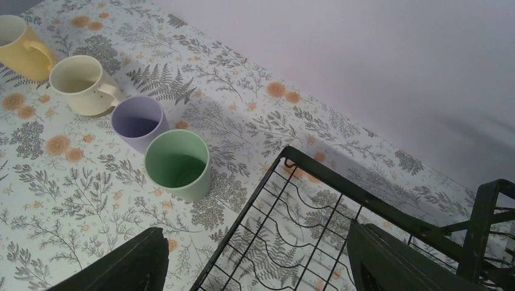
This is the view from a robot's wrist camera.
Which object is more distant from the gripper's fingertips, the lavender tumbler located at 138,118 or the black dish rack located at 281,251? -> The lavender tumbler.
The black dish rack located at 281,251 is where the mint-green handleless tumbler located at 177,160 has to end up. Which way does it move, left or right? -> Right.
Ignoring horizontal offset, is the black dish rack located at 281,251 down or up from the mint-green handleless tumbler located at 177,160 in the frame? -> Down.
